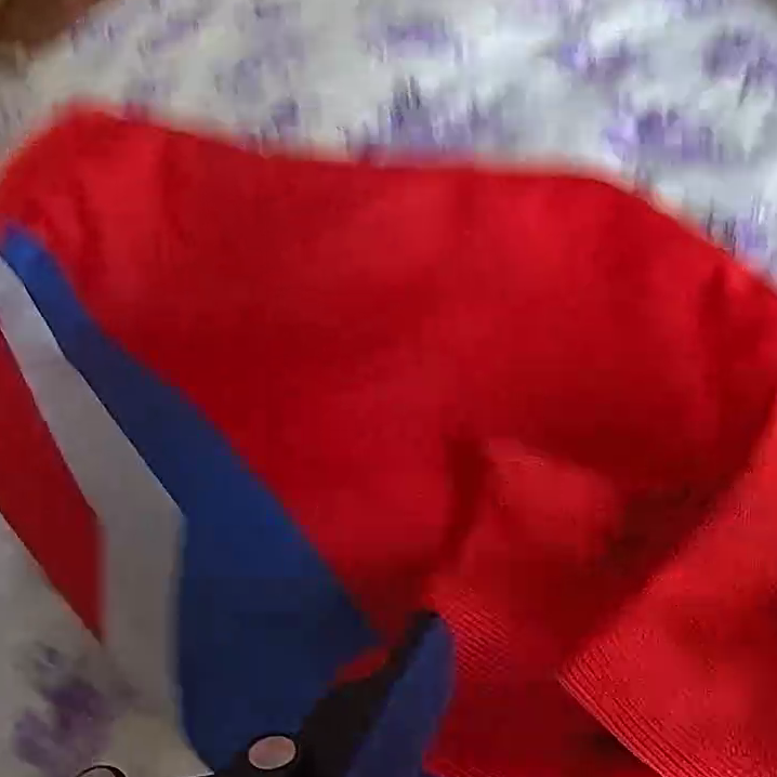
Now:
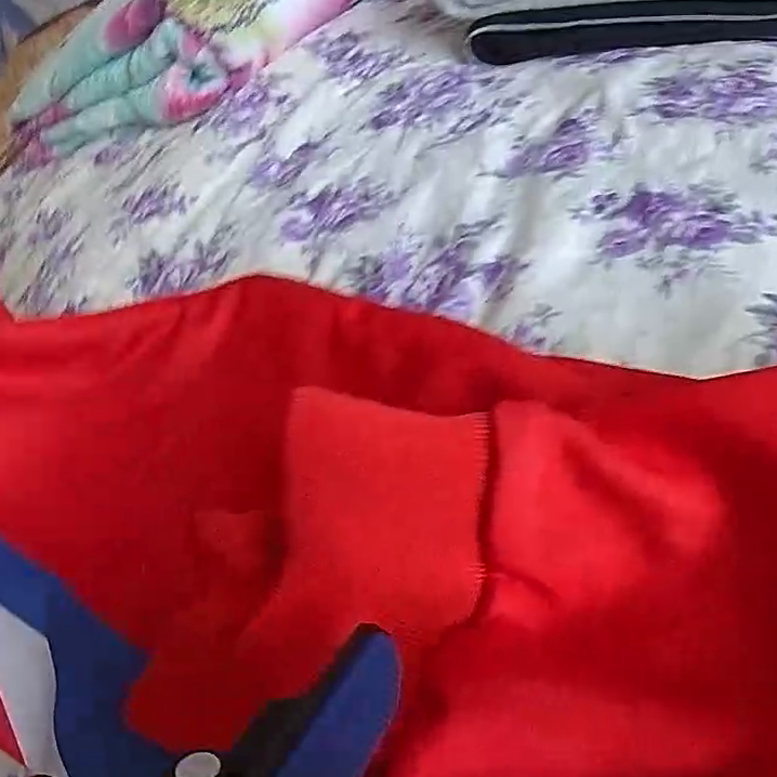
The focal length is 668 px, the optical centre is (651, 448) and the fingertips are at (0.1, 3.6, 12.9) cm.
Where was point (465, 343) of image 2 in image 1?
out of view
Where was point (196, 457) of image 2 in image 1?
[475, 358]
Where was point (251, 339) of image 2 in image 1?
[578, 250]
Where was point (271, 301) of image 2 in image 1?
[614, 217]
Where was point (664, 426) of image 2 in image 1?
out of view
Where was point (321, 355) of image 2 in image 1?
[689, 311]
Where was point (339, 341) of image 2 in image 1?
[716, 306]
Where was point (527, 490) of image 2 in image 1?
out of view
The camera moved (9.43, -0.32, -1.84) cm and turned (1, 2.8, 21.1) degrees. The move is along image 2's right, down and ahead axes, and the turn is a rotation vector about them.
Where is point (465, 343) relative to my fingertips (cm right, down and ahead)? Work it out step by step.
Match in image 1: out of view, so can't triangulate
Estimated depth ≈ 18.3 cm
Right of the camera ≈ -5.3 cm
Down from the camera ≈ -3.0 cm
Offset = (right, down, depth) - fingertips = (-5.3, -3.0, 18.3) - (0.1, 3.6, 12.9) = (-5.4, -6.6, 5.4) cm
Would closing now pinch that exact spot? no
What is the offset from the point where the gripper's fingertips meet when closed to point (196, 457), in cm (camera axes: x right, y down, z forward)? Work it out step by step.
Match in image 1: (475, 358)
Lens distortion: too large to triangulate
Estimated depth ≈ 18.0 cm
Right of the camera ≈ -14.8 cm
Down from the camera ≈ 0.3 cm
Offset = (right, down, depth) - fingertips = (-14.8, 0.3, 18.0) - (0.1, 3.6, 12.9) = (-14.9, -3.3, 5.1) cm
Would closing now pinch that exact spot? no
